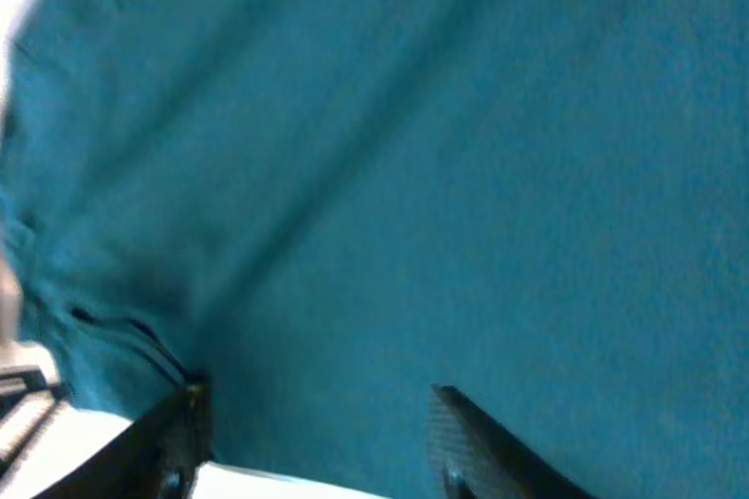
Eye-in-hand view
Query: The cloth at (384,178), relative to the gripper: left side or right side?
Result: Hmm, right.
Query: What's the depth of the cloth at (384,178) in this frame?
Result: The camera is 26.4 centimeters from the cloth at (384,178).
